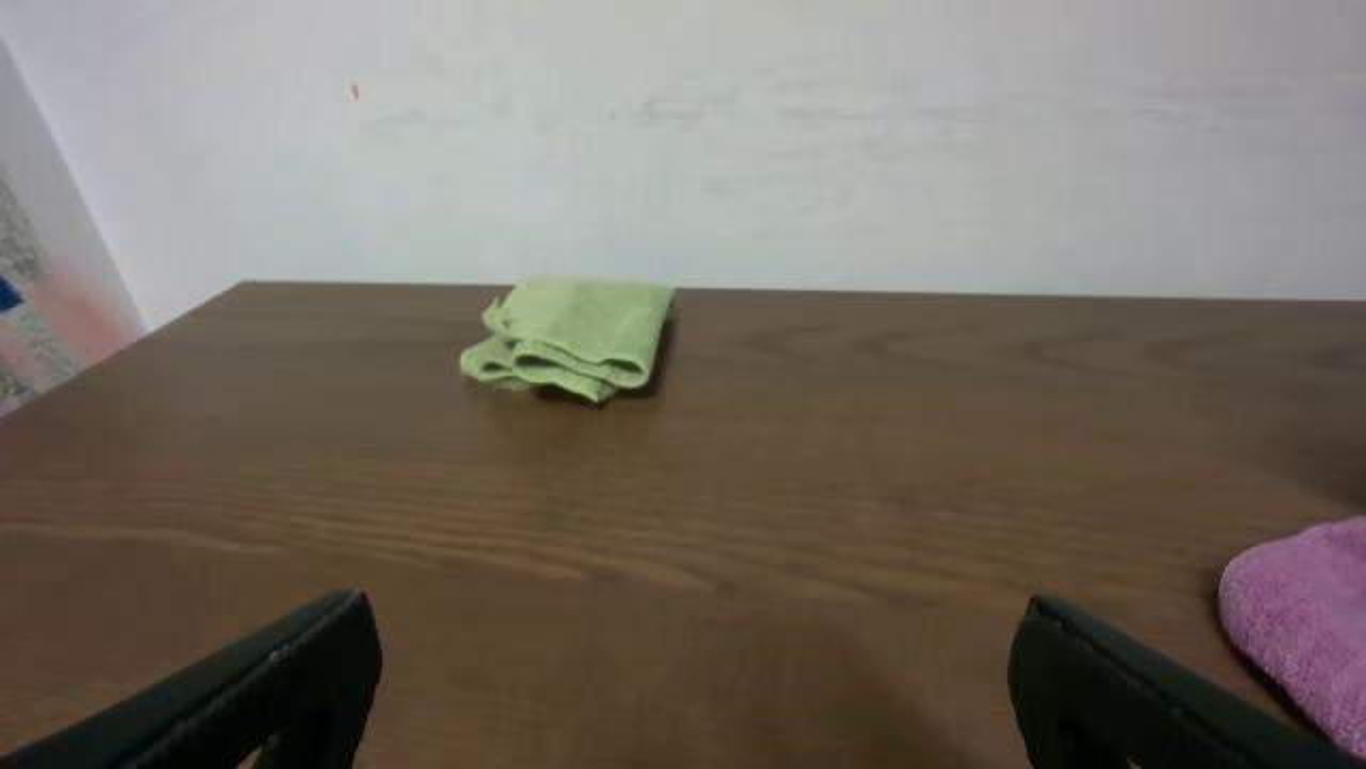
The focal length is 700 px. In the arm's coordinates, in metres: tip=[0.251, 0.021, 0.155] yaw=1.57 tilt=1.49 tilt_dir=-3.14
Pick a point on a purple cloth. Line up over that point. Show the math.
Purple cloth: pixel (1292, 586)
Where the gripper would land: below the picture
Error right in the picture ≈ 0.260 m
Error up in the picture ≈ 0.152 m
Picture right, in the arm's axes = (cos(yaw), sin(yaw)) = (cos(1.57), sin(1.57)) = (0.001, 1.000)
Picture up, in the arm's axes = (-sin(yaw), cos(yaw)) = (-1.000, 0.001)
Move = error right × picture right + error up × picture up = 0.260 × (0.001, 1.000) + 0.152 × (-1.000, 0.001) = (-0.152, 0.260) m
Goal = tip + move = (0.251, 0.021) + (-0.152, 0.260) = (0.099, 0.281) m
Length of the move = √((-0.152)² + 0.260²) = 0.301 m
Lined up before the move (within 0.02 m)? 0.301 ≥ 0.02, so no
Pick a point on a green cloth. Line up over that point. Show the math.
Green cloth: pixel (577, 327)
Where the gripper would land: below the picture
Error right in the picture ≈ -0.083 m
Error up in the picture ≈ 0.371 m
Picture right, in the arm's axes = (cos(yaw), sin(yaw)) = (cos(1.57), sin(1.57)) = (0.001, 1.000)
Picture up, in the arm's axes = (-sin(yaw), cos(yaw)) = (-1.000, 0.001)
Move = error right × picture right + error up × picture up = -0.083 × (0.001, 1.000) + 0.371 × (-1.000, 0.001) = (-0.371, -0.083) m
Goal = tip + move = (0.251, 0.021) + (-0.371, -0.083) = (-0.120, -0.062) m
Length of the move = √((-0.371)² + (-0.083)²) = 0.380 m
Lined up before the move (within 0.02 m)? 0.380 ≥ 0.02, so no
